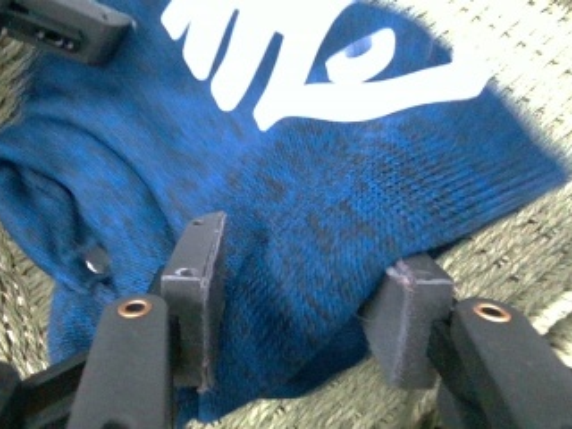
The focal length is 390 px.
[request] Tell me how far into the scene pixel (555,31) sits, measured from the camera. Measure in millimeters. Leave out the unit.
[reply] 227
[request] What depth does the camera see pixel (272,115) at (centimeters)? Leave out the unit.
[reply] 15.1
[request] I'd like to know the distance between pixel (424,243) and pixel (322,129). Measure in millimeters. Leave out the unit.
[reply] 66
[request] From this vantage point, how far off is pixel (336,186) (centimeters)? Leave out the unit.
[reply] 9.8
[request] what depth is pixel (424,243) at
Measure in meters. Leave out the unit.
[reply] 0.086
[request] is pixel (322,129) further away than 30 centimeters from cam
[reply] no
